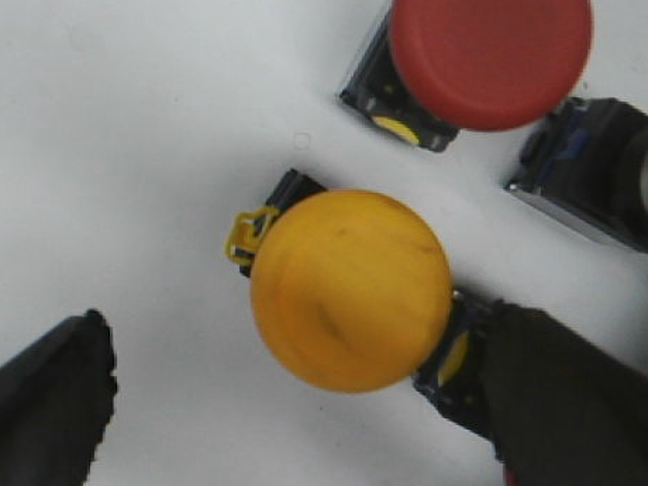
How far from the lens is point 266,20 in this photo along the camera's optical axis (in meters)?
0.195

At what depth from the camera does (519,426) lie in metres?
0.112

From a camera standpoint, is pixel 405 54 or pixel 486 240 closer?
pixel 405 54

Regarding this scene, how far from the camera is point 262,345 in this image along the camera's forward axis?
20.6cm

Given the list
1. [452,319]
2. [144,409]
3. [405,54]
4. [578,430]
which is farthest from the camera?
[144,409]

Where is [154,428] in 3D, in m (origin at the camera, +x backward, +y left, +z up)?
(-0.205, 0.050, -0.054)

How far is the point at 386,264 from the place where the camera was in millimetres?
130

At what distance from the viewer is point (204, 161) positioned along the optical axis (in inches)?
7.77

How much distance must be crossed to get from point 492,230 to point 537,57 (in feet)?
0.288

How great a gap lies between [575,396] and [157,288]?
13.4 cm

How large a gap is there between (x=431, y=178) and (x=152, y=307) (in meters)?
0.091

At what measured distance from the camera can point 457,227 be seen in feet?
0.687

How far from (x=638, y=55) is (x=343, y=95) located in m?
0.094

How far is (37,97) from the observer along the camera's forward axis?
190mm

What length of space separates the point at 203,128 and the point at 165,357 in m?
0.067

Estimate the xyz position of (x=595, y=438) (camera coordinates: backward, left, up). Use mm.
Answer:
(-88, -33, -24)

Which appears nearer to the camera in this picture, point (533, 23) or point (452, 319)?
point (533, 23)

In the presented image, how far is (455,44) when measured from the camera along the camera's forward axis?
12.7 centimetres

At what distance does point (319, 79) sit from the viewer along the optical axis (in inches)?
7.82

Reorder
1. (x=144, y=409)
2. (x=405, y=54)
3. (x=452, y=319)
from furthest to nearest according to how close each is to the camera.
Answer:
(x=144, y=409) → (x=452, y=319) → (x=405, y=54)

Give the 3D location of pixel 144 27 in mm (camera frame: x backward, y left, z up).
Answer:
(-191, 51, 61)

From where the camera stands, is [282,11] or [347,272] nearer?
[347,272]

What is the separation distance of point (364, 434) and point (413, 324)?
91 millimetres
